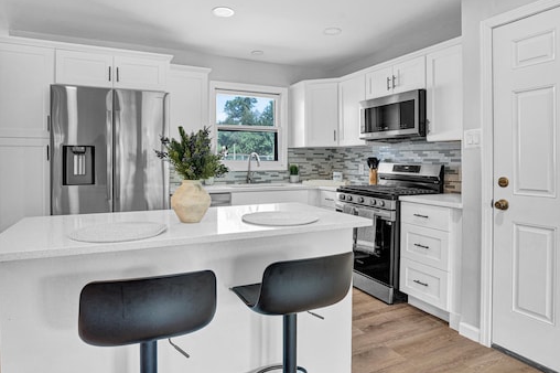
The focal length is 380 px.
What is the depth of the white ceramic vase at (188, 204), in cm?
172.9
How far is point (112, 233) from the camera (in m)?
1.50
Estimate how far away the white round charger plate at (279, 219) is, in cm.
184.1
